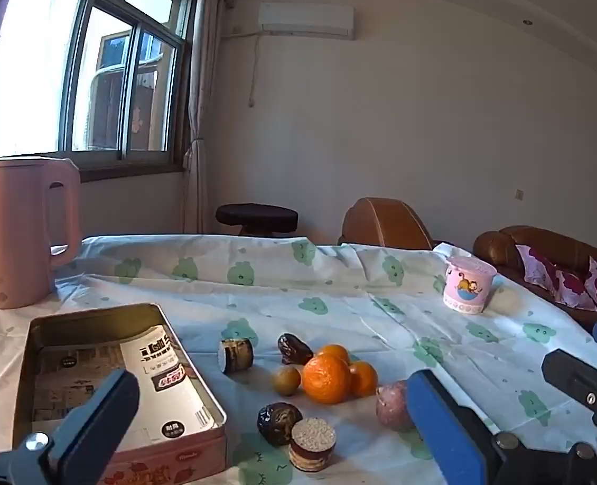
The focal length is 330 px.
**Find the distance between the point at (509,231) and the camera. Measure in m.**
Roughly 2.417m.

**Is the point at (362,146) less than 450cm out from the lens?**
yep

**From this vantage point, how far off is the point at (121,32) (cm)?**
The point at (121,32) sits about 143.5cm away.

